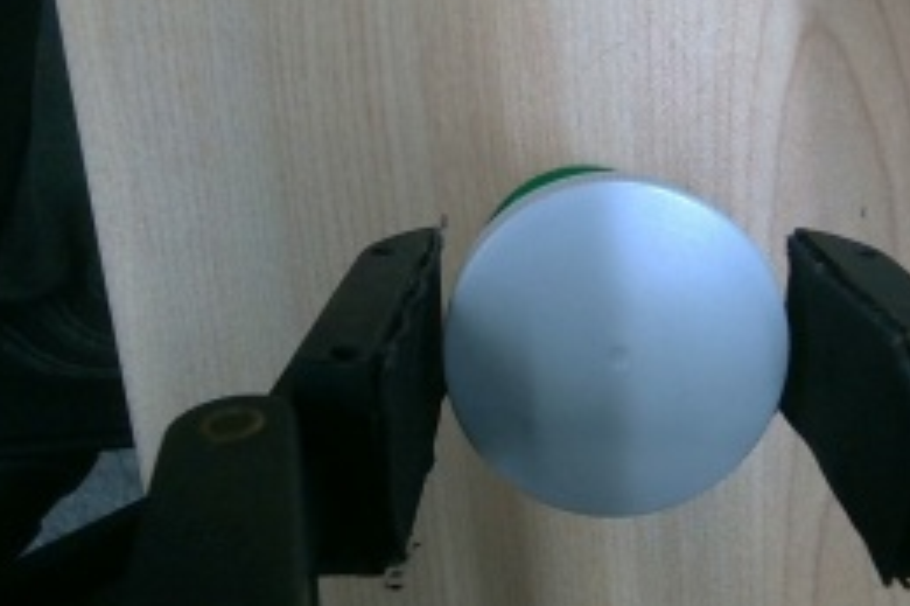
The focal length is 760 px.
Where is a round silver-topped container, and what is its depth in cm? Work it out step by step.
Location: (614, 345)
Edges: (582, 514), (649, 181)
Apparent size = √((649 − 582)² + (514 − 181)²) = 340 px
True size ≈ 3.9 cm
Depth = focal length × true size ÷ apparent size = 760 × 3.9 ÷ 340 = 8.7 cm
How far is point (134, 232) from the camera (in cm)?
13.7
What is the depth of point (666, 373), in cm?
8.6
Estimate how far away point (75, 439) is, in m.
0.234
